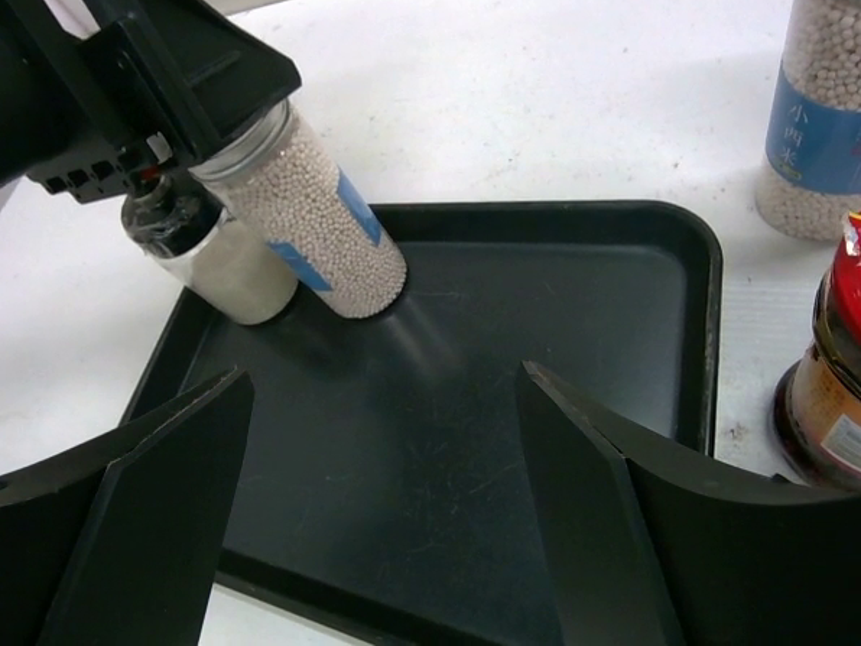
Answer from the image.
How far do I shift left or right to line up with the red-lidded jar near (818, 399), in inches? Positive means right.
+5.7

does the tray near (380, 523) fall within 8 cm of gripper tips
No

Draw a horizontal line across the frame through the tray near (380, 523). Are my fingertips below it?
No

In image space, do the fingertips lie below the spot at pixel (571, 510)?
No

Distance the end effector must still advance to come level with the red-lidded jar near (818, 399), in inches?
0.6

